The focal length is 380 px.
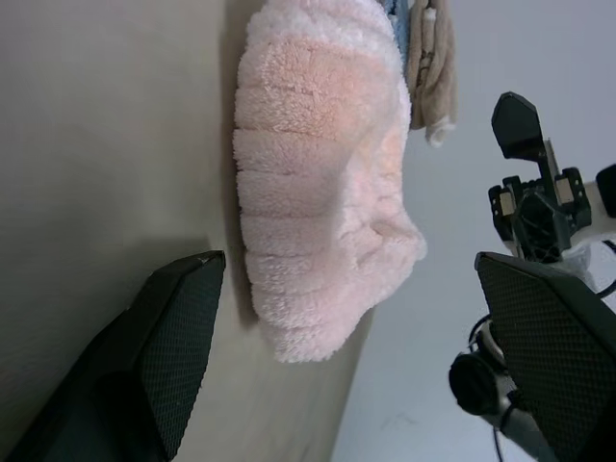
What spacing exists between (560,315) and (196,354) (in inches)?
2.78

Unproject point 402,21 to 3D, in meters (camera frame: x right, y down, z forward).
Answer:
(0.102, -0.228, 0.407)

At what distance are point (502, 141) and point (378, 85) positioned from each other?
196 millimetres

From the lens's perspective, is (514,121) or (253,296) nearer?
(253,296)

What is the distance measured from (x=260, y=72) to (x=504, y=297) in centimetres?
8.2

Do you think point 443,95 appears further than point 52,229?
Yes

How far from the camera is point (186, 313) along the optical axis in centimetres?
7.3

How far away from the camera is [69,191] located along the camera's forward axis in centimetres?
6.7

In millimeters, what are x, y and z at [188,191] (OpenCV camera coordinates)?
(-29, -10, 93)

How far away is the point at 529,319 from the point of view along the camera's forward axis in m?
0.078

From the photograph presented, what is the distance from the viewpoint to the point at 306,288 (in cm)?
11.0

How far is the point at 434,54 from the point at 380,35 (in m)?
0.330

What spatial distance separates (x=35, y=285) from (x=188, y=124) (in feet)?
0.155

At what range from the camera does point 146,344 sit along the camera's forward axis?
2.37 inches

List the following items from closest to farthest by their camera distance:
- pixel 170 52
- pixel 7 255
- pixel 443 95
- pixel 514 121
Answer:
pixel 7 255 < pixel 170 52 < pixel 514 121 < pixel 443 95

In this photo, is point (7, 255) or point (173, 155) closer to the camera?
point (7, 255)

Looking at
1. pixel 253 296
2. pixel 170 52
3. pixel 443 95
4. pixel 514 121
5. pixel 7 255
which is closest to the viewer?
pixel 7 255

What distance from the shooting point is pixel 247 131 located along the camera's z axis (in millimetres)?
101

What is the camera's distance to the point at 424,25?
397 millimetres

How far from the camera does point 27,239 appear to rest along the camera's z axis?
0.061 metres

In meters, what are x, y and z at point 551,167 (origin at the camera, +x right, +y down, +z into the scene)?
(0.176, -0.047, 0.274)

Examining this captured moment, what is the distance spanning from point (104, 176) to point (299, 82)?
0.054m

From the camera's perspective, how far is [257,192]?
104mm
